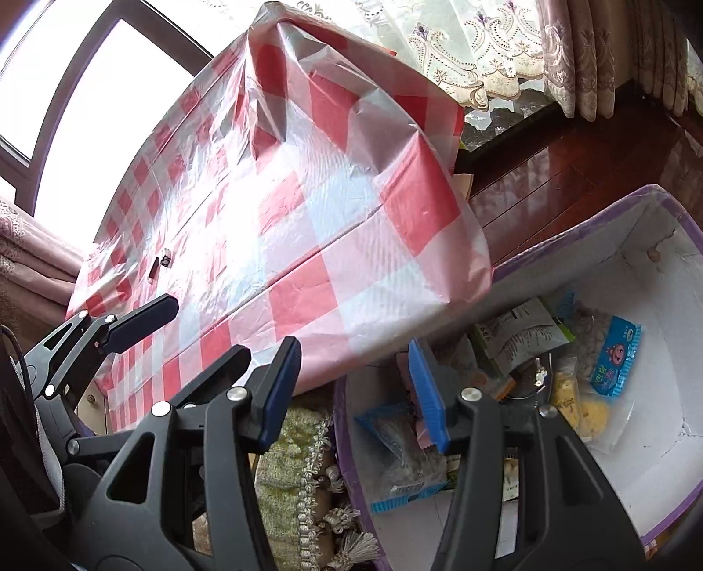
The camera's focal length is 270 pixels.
**Question:** Point (469,96) or point (182,273): which one is farther away from the camera? Tell me briefly.
**Answer:** Farther: point (469,96)

**Question:** In three-dimensional space, how far apart are point (144,391) and point (469,96) (centimetres)? Tell me briefly.
**Answer:** About 115.6 centimeters.

**Question:** Given 10 centimeters, is point (346,436) nearer the camera than that? Reply YES or NO.
**Answer:** NO

**Question:** Tell me how far it is between point (247,113) and point (516,67). Answer in centimetres. Tell me briefly.
**Answer:** 93.5 centimeters

**Question:** What's the depth of point (276,50) in this frame (centimetres)? Tell me briefly.
**Answer:** I'd say 19.9 centimeters.

**Question:** the depth at point (144,391) (centimetres)? Tell me briefly.
**Answer:** Approximately 30.2 centimeters.

**Question:** For point (247,113) and point (516,67), which is farther from the camera? Tell me briefly.
**Answer:** I think point (516,67).

